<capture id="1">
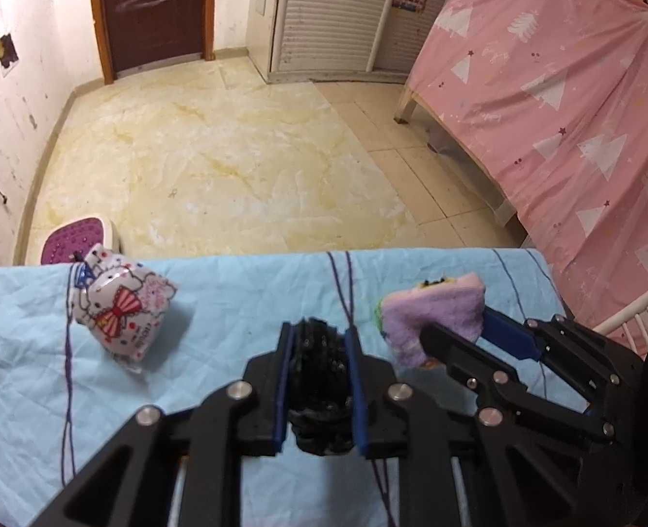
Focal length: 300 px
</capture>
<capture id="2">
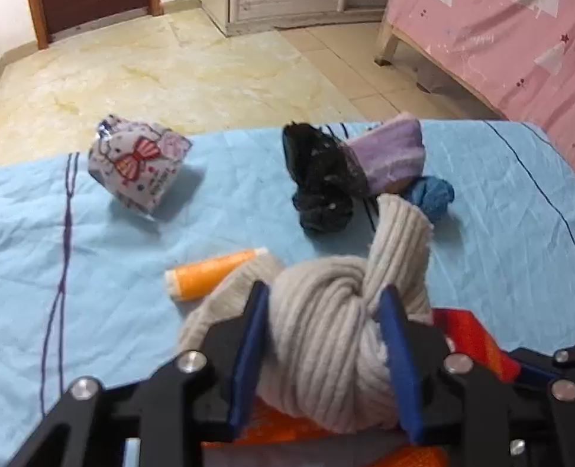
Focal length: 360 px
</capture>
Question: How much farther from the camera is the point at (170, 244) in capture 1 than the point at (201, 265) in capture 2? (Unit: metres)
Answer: 0.844

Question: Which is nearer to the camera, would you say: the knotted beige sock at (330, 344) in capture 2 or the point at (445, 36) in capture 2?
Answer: knotted beige sock at (330, 344) in capture 2

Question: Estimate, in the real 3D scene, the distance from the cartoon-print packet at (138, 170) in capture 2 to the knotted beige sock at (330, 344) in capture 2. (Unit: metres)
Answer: 0.157

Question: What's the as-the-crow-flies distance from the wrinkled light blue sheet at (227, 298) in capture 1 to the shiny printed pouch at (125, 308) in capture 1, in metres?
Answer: 0.067

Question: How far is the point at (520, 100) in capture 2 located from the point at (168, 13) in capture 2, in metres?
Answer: 2.208

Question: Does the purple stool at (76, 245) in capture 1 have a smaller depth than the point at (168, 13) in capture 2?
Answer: Yes.

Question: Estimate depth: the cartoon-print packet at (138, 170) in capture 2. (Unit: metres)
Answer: 0.202

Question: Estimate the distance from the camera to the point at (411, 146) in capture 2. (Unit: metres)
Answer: 0.216

